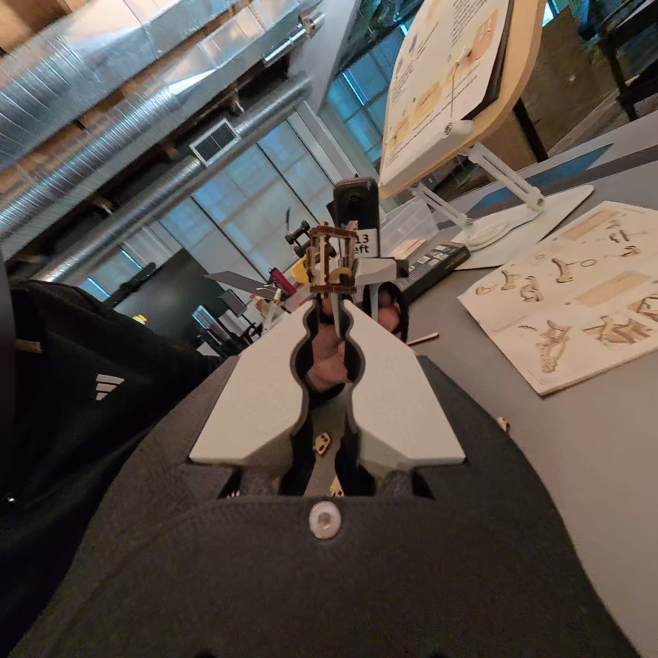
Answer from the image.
In this picture, how far from the camera is the point at (x=50, y=367)?
Answer: 278 mm.
Depth to the point at (x=550, y=441), please.
Answer: 168 mm.
How far is the point at (x=90, y=249) from me, looking through this camera?
Answer: 3922 mm.
I'm trying to figure out how much farther back the point at (x=0, y=27) is than the point at (x=92, y=525). Any idea?
Answer: 1972 mm.
the depth at the point at (x=572, y=447)?
Answer: 158 mm.
what is distance of the point at (x=373, y=385) to the camera
Answer: 83 mm.
Kindly provide the distance between the point at (x=0, y=27) and the point at (x=550, y=441).
Answer: 3888 mm.
